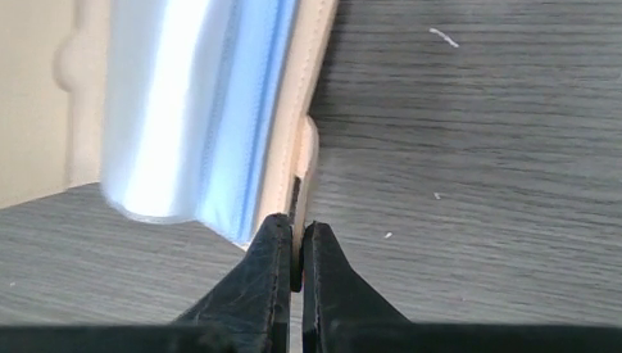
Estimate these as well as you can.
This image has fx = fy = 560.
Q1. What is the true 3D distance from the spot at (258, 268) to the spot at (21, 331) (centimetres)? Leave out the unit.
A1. 7.3

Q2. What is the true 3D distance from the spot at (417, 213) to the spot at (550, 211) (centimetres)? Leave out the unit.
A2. 4.2

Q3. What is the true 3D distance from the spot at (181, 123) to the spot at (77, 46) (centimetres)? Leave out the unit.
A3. 4.8

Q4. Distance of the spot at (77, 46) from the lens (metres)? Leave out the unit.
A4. 0.190

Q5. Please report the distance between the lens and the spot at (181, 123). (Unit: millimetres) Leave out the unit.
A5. 181

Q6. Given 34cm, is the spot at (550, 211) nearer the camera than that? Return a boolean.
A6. true

